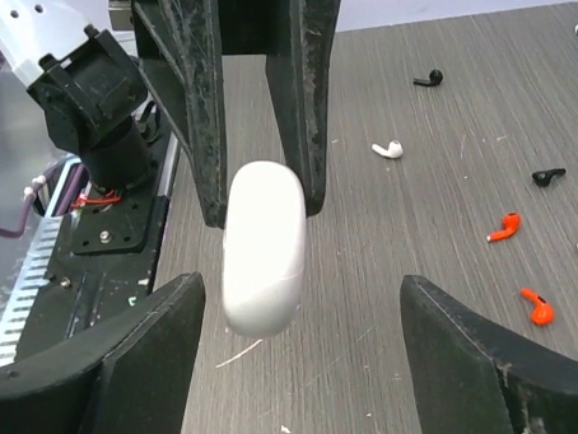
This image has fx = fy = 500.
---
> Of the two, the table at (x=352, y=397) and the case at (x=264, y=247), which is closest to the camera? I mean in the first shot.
case
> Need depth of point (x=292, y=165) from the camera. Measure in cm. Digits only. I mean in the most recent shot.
15.3
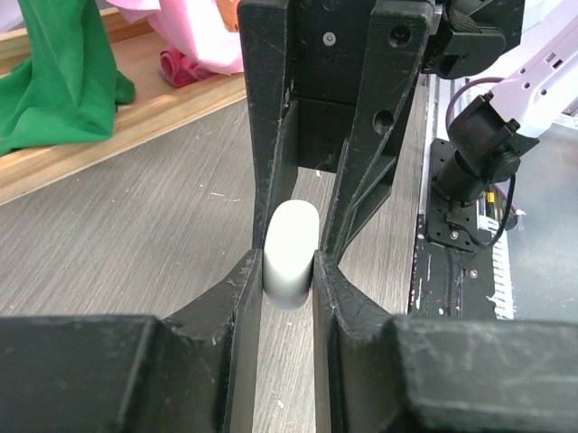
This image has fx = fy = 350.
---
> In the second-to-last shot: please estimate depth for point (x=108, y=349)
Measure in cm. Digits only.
9.0
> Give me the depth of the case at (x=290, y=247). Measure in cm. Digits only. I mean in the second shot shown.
13.5
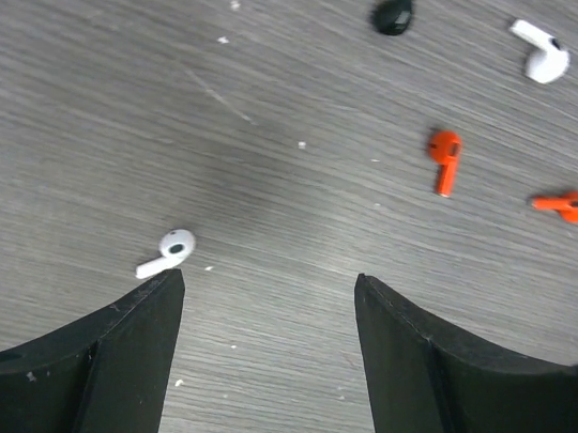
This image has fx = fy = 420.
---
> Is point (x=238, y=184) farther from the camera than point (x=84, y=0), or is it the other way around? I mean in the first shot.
point (x=84, y=0)
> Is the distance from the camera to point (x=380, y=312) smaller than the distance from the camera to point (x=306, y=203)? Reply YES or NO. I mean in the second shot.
YES
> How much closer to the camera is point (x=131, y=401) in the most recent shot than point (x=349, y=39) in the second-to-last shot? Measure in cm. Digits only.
5.7
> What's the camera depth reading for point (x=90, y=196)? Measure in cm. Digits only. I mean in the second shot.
43.0
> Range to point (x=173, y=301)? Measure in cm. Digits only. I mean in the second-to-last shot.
37.8
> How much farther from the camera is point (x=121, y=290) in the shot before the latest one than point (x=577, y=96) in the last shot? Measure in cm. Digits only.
15.7
